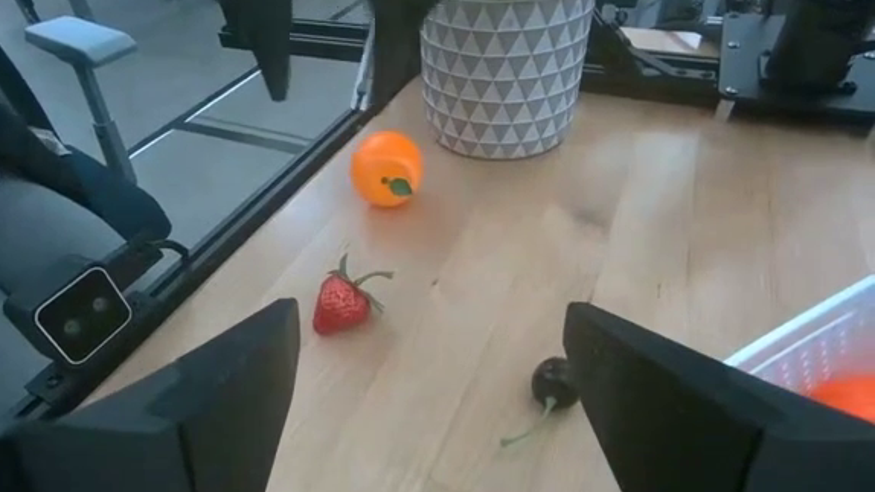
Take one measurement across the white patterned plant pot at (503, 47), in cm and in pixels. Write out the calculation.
Physical size ≈ 12.2 cm
Endpoints: (424, 80), (581, 67)
Size in the image = √((581 − 424)² + (80 − 67)²) = 158 px
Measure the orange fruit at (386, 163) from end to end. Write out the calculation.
Physical size ≈ 5.4 cm
Endpoints: (386, 131), (386, 206)
Size in the image = 206 − 131 = 75 px
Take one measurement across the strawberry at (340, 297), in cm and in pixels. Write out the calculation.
Physical size ≈ 3.0 cm
Endpoints: (321, 290), (369, 308)
Size in the image = √((369 − 321)² + (308 − 290)²) = 51 px
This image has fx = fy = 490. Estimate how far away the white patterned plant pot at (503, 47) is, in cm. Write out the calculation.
Distance = focal length × physical size ÷ size in the image = 490 × 12.2 ÷ 158 = 37.8 cm
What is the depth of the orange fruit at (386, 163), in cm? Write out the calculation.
Distance = focal length × physical size ÷ size in the image = 490 × 5.4 ÷ 75 = 35.3 cm
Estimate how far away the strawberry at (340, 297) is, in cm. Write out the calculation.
Distance = focal length × physical size ÷ size in the image = 490 × 3.0 ÷ 51 = 28.8 cm
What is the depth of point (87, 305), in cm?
27.1
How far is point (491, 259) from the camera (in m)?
0.327
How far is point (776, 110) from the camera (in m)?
0.413
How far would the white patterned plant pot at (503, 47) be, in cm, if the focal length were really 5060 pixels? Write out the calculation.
Distance = focal length × physical size ÷ size in the image = 5060 × 12.2 ÷ 158 = 390.7 cm
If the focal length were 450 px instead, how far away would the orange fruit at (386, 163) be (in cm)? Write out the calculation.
Distance = focal length × physical size ÷ size in the image = 450 × 5.4 ÷ 75 = 32.4 cm
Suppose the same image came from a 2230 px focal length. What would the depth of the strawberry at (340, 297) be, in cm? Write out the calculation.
Distance = focal length × physical size ÷ size in the image = 2230 × 3.0 ÷ 51 = 131.2 cm
